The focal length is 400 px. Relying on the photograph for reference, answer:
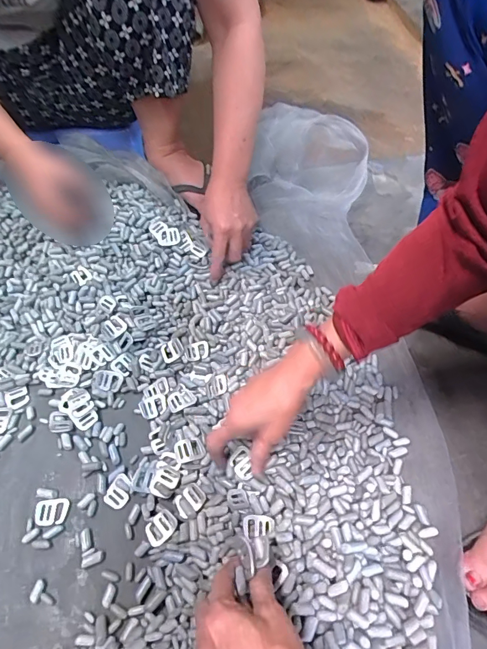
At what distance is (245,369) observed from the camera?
1.685 ft

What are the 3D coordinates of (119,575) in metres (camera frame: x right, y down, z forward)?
(-0.123, 0.251, 0.403)

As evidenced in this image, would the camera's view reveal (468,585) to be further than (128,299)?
No

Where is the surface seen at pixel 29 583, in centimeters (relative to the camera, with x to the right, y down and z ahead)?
(-21.2, 25.7, 40.0)

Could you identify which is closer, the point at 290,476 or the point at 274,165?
the point at 290,476

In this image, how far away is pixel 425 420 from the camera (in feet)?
1.562

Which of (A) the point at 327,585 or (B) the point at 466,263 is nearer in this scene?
(B) the point at 466,263

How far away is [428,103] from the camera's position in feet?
1.392

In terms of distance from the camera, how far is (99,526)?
430 mm

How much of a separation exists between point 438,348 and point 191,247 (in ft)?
1.233

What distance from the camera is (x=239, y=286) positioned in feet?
1.958

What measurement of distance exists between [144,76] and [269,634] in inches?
25.11

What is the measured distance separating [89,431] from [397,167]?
0.691m

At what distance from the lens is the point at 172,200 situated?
27.13 inches

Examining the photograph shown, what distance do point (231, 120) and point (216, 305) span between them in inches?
10.11

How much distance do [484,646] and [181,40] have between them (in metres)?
0.752

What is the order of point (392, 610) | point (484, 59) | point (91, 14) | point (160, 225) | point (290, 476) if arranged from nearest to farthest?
point (484, 59), point (392, 610), point (290, 476), point (91, 14), point (160, 225)

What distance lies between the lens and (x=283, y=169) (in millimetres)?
690

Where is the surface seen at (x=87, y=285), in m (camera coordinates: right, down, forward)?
(-0.220, -0.055, 0.571)

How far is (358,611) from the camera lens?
35.2 centimetres

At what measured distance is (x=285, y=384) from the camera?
37.7 centimetres

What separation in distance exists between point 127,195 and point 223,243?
0.740 feet

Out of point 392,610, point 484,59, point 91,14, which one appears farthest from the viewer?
point 91,14
